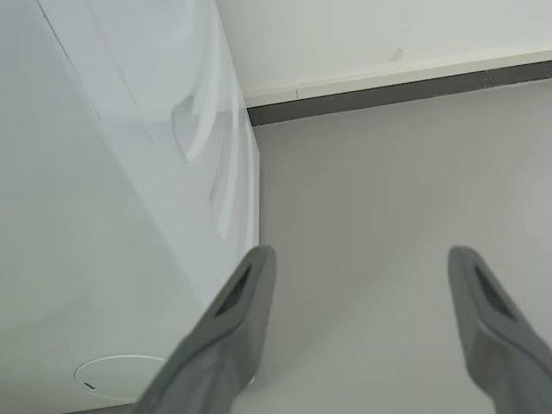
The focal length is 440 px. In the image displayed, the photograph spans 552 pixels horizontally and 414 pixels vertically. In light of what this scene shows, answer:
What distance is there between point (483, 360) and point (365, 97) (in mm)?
911

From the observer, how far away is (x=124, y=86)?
0.32 metres

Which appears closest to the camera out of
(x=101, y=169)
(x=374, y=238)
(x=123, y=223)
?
(x=101, y=169)

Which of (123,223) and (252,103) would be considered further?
(252,103)

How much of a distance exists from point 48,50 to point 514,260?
60.0cm

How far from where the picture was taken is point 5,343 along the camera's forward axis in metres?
0.43

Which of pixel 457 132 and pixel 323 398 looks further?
pixel 457 132

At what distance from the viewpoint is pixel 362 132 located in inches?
35.32

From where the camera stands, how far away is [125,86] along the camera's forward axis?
0.32 meters

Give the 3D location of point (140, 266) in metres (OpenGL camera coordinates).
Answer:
(-0.104, -0.047, -0.364)

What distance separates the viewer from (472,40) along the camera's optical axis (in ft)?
2.76

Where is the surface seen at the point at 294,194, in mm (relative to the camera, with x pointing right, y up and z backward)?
(34, 23, -801)

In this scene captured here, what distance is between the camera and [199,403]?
0.07 m

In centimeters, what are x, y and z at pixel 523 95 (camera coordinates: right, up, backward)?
(52.8, 24.6, -88.5)

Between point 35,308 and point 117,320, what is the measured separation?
0.207ft

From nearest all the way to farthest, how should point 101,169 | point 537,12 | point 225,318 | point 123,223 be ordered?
1. point 225,318
2. point 101,169
3. point 123,223
4. point 537,12

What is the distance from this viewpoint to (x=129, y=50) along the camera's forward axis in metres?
0.34

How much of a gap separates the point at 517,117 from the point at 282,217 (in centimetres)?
52.2

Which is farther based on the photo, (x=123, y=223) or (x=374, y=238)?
(x=374, y=238)

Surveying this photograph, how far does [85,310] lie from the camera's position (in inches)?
15.83

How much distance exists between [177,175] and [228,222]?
6.35 inches

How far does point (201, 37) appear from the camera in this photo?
58.3 cm
